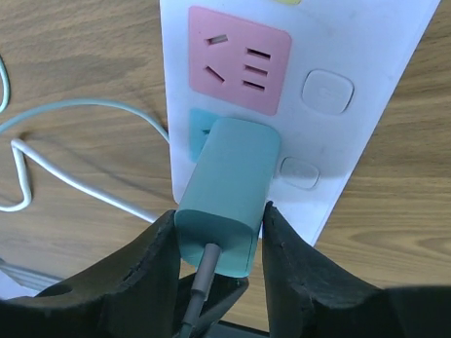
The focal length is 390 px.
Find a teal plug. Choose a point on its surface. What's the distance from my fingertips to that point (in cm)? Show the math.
Where the fingertips would meet: pixel (222, 216), depth ≈ 14.9 cm
Teal plug: pixel (224, 200), depth ≈ 12.6 cm
Forward = object depth - fingertip depth = 12.6 - 14.9 = -2.3 cm
Right of the fingertips ≈ 0.2 cm
Down from the fingertips ≈ -0.8 cm
Total distance = √(forward² + right² + down²) = √((-2.3)² + 0.2² + (-0.8)²) = 2.4 cm
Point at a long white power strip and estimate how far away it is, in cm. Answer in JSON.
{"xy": [293, 27], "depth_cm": 10.7}
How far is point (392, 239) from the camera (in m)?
0.208
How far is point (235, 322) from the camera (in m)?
0.411
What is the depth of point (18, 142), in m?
0.285
